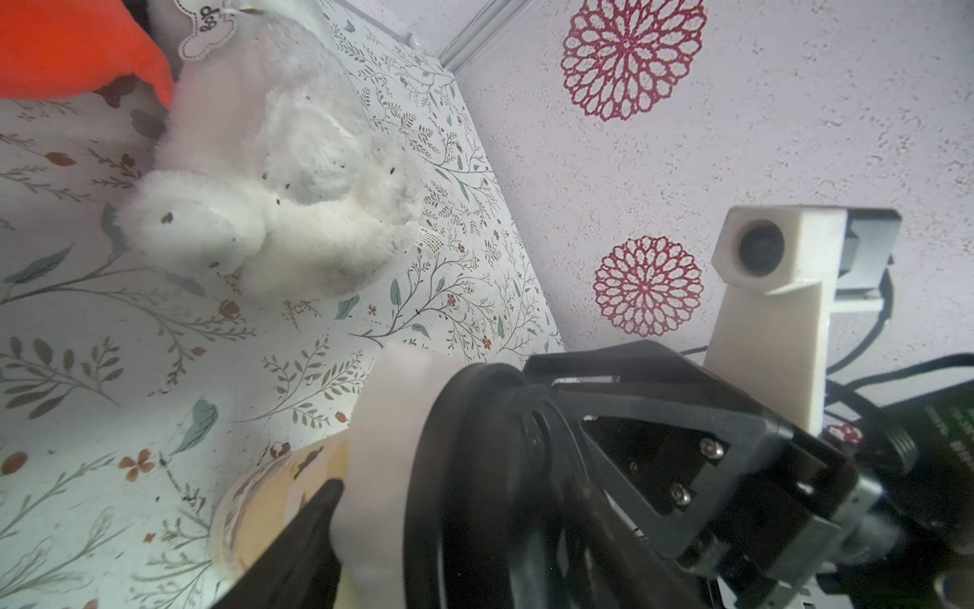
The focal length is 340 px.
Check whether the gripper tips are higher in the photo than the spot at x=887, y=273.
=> No
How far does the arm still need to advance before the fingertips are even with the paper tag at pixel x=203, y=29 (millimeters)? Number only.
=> 168
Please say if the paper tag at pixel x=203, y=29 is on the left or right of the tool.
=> left
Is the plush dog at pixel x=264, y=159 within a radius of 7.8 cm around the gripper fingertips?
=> No
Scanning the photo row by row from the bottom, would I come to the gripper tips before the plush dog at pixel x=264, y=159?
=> Yes
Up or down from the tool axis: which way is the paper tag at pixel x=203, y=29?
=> up
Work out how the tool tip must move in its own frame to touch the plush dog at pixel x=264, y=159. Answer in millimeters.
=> left 87, up 73, forward 98
